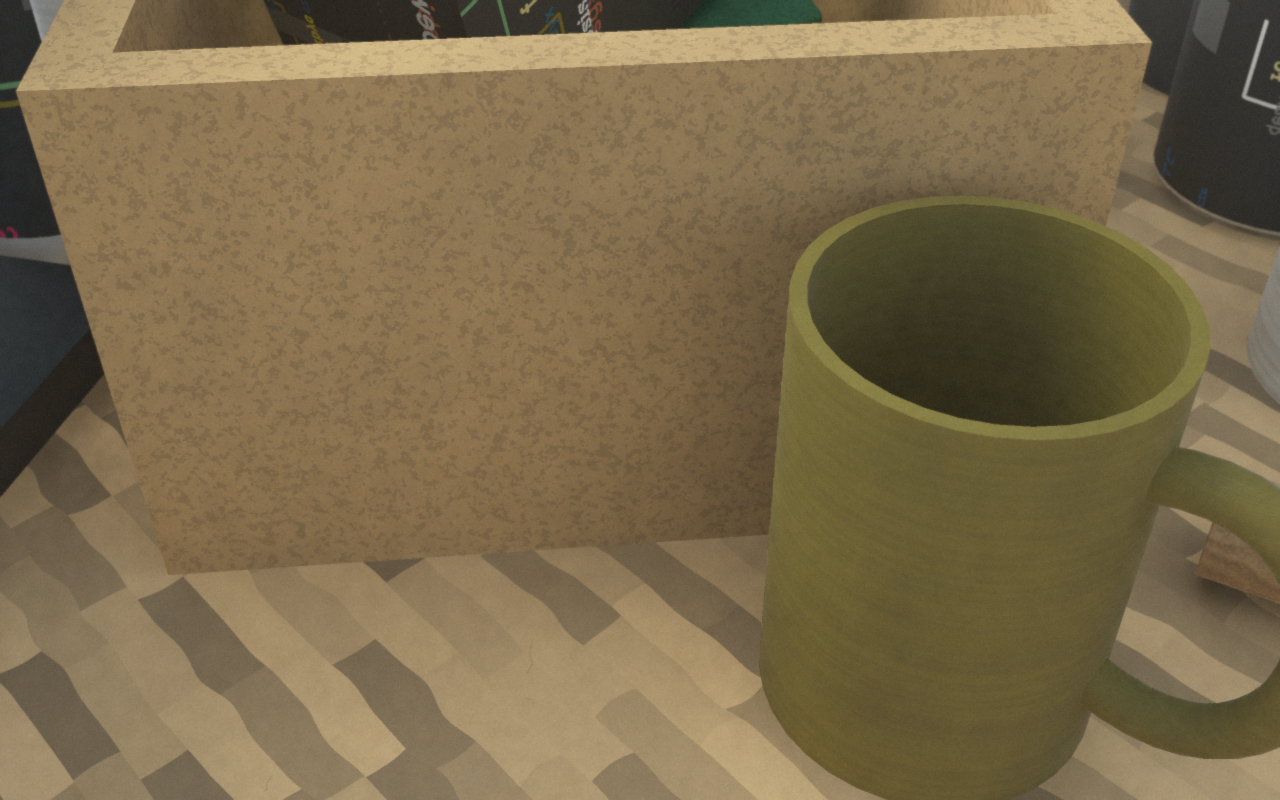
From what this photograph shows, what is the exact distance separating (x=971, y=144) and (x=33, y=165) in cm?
25.7

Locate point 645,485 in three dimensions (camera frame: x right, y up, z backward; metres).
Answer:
(0.001, -0.019, -0.311)

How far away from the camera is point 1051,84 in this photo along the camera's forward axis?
0.841ft

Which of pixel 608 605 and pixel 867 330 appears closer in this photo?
pixel 867 330

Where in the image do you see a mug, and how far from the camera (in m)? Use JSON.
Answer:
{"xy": [977, 531], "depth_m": 0.221}

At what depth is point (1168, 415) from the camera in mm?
215

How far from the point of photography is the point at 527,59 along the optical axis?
24.7 cm

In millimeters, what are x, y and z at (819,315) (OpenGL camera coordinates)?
(33, 16, -256)

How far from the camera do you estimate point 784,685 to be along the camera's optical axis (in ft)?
0.90

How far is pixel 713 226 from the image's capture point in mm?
269

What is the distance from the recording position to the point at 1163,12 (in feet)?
1.58

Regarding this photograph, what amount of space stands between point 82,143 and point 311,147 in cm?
3.9

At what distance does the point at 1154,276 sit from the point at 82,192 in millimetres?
191

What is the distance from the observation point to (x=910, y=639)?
240 millimetres

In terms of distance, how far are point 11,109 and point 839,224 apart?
23.8 centimetres

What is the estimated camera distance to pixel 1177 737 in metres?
0.25

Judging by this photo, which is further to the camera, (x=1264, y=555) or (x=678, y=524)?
(x=678, y=524)

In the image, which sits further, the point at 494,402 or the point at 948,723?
the point at 494,402
